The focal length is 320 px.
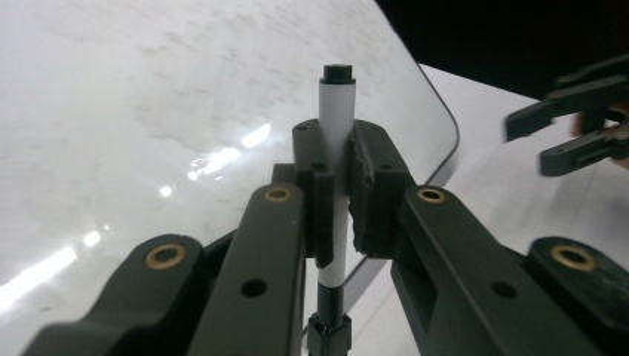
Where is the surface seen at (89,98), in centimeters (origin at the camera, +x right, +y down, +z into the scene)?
(-12.7, -4.5, 18.0)

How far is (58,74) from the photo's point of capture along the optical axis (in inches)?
6.92

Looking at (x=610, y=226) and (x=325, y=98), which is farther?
(x=610, y=226)

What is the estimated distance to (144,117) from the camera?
192 millimetres

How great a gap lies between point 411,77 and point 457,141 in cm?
8.4

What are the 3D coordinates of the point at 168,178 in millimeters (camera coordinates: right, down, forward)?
(-87, 0, 190)

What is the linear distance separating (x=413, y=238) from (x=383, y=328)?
0.190m

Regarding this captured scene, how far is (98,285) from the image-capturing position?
0.160 meters

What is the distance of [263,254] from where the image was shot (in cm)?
6.1

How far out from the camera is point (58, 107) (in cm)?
17.2

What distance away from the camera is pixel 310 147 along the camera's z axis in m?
0.098

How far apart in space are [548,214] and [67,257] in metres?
0.383

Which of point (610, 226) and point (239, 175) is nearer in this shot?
point (239, 175)

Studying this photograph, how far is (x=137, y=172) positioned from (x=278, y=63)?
5.25 inches

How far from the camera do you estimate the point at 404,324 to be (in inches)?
9.38

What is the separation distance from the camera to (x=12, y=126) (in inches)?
6.30

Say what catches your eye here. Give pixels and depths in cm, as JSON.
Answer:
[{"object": "white marker", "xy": [337, 120], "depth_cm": 10.6}]

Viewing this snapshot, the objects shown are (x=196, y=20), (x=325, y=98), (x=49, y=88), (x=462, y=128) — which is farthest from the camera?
(x=462, y=128)
